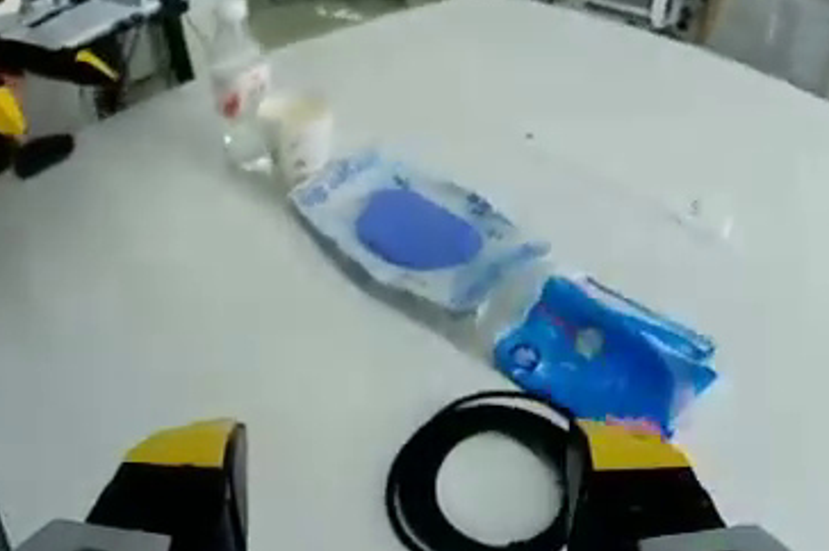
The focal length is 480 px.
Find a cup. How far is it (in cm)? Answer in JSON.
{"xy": [294, 121], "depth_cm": 40.2}
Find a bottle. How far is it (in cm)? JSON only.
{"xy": [240, 78], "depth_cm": 42.0}
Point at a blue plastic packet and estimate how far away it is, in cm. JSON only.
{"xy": [588, 349], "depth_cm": 28.0}
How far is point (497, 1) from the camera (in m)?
1.045
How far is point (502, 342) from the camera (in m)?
0.292
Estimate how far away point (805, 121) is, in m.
0.554
